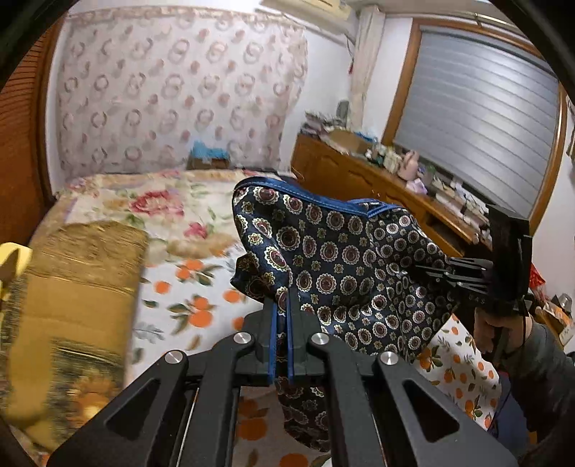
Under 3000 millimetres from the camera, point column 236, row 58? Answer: yes
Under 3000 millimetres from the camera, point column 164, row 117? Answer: yes
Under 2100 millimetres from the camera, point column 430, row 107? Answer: yes
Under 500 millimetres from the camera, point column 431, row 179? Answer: no
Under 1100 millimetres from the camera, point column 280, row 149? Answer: no
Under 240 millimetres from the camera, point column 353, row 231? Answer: yes
